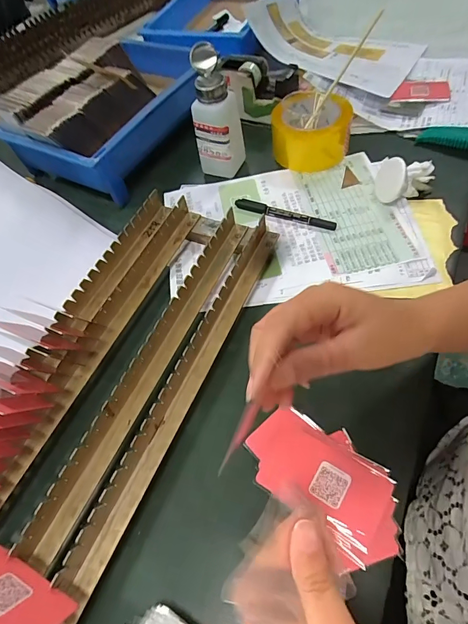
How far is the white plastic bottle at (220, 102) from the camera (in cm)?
49.9
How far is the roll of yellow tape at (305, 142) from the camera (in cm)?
52.8
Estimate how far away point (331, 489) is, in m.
0.307
